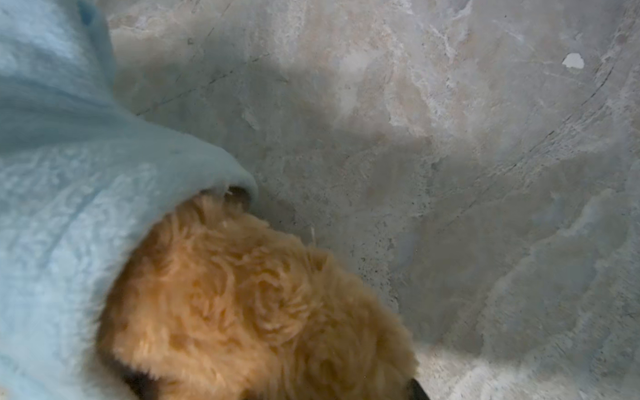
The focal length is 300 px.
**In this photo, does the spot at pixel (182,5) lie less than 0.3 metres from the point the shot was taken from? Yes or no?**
Yes.

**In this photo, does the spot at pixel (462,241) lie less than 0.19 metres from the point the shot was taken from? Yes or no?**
Yes.

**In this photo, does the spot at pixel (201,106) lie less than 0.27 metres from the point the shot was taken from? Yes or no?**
Yes.

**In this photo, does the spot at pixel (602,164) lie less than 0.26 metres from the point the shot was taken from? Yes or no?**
Yes.

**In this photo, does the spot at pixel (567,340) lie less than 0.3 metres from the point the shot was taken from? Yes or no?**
Yes.

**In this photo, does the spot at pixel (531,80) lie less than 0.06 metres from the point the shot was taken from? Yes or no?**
No.

